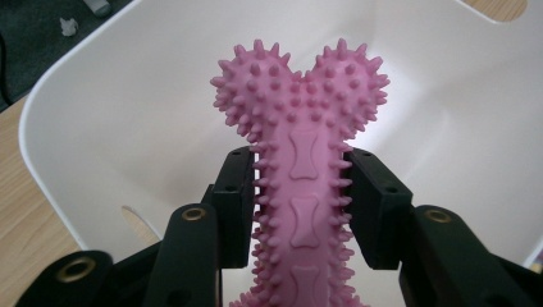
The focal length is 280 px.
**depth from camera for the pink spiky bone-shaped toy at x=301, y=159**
3.0 in

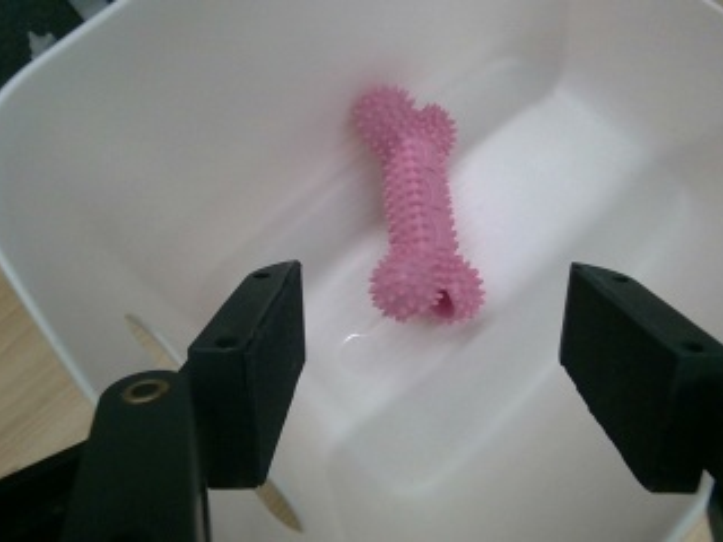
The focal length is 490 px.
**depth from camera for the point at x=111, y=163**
6.3 in

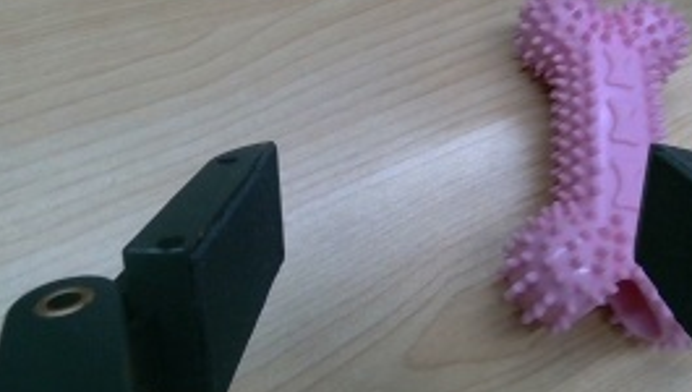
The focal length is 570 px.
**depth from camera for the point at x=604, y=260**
5.3 in

